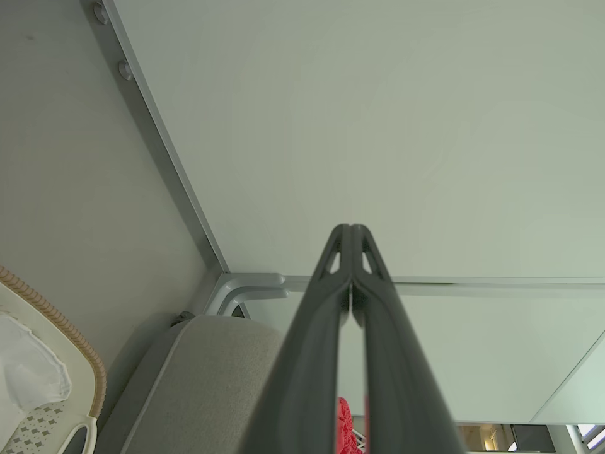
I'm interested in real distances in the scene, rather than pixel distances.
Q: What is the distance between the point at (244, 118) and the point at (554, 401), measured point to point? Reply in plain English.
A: That's roughly 1536 mm.
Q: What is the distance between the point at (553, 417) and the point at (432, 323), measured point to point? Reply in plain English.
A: That's roughly 857 mm.
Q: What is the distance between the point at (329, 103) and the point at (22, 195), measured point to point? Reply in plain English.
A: That's roughly 529 mm.
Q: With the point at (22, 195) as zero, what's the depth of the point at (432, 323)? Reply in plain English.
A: Close to 409 mm.
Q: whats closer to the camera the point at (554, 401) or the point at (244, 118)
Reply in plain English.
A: The point at (244, 118) is the nearer one.
